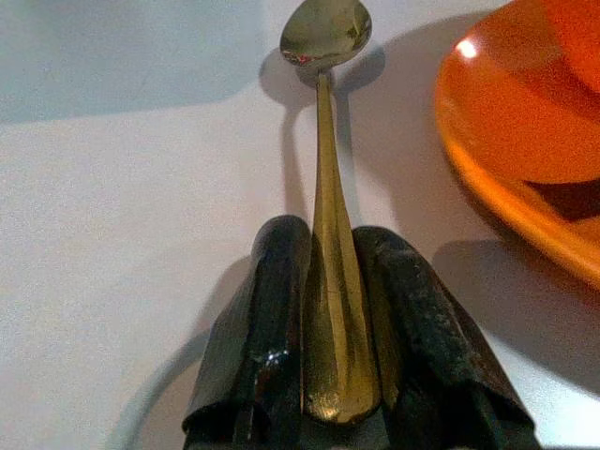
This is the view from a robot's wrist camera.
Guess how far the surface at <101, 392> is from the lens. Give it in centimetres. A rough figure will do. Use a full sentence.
The surface at <101, 392> appears at a camera distance of 9 cm.
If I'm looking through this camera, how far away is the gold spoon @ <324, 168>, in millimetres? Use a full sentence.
In this image, the depth of the gold spoon @ <324, 168> is roughly 122 mm.
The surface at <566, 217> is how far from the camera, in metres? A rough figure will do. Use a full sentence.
Relative to the camera, the surface at <566, 217> sits at a depth of 0.11 m.
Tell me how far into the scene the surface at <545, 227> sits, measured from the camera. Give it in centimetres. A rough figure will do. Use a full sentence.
The range from the camera to the surface at <545, 227> is 8 cm.
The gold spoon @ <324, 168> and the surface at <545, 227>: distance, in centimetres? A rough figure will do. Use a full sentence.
The direct distance between the gold spoon @ <324, 168> and the surface at <545, 227> works out to 6 cm.
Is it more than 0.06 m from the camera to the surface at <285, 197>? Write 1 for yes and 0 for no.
1
